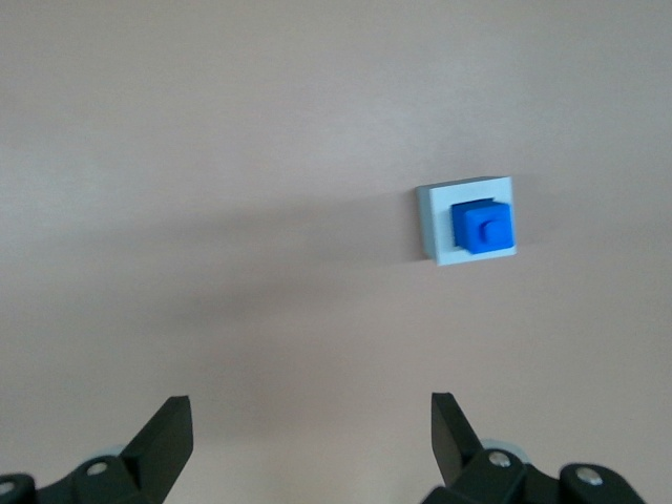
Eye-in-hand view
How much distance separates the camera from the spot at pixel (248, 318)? 0.563 metres.
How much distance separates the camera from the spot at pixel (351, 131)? 0.517 metres.
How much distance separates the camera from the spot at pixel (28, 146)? 0.517 metres.
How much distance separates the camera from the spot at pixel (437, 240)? 0.464 metres.
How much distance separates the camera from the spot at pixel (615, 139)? 0.520 metres.
